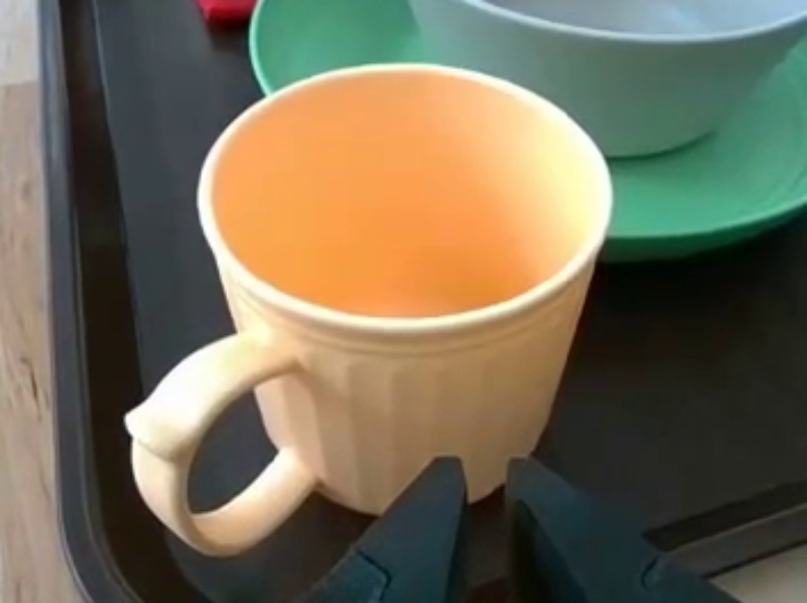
Would it be wrong to say the pale yellow handle is in the right half of the picture?
1. no 2. yes
Answer:
2
If this shot were displayed mirrored, like a selfie preview, is the cup on the right or left of the pale yellow handle?
1. left 2. right
Answer:
1
